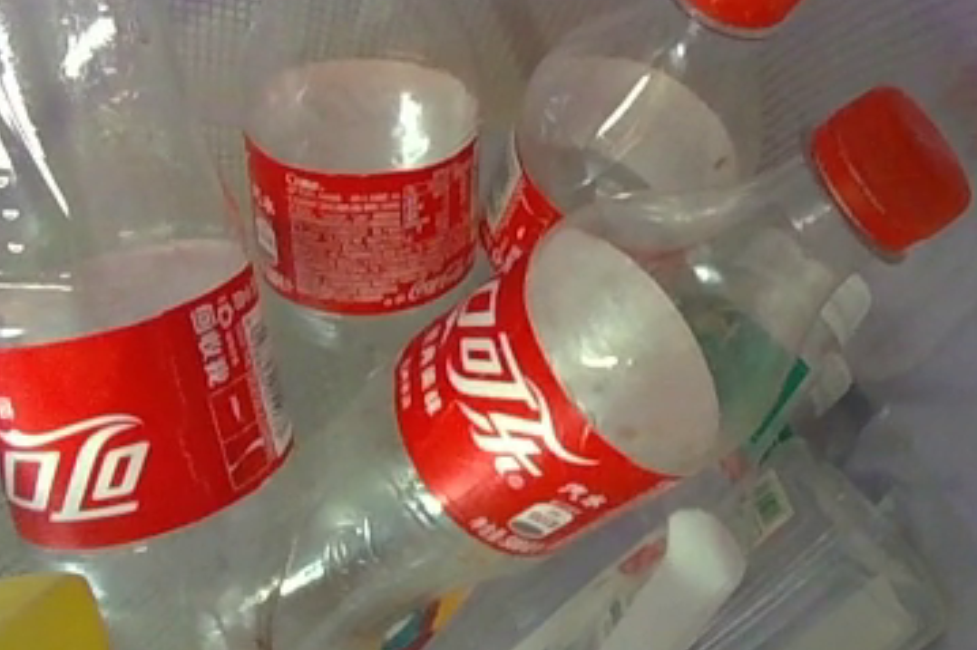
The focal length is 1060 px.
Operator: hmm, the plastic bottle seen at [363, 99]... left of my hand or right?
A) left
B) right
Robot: A
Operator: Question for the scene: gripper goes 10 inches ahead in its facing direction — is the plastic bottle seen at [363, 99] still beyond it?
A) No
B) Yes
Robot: A
